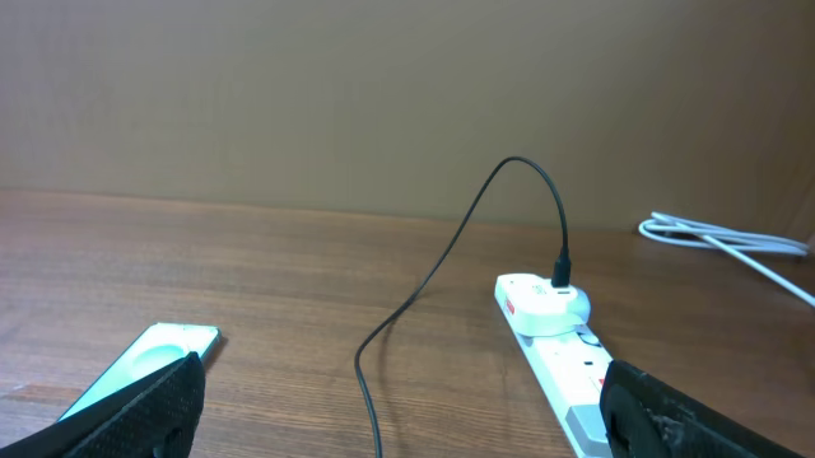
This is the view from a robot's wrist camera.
Query: What's the along-axis gap between the gripper tips and the phone?
(A) 21 cm (B) 12 cm
Result: A
Query: Which way should I jog the tool to line it up with the phone, left or right?
(A) left (B) right
Result: A
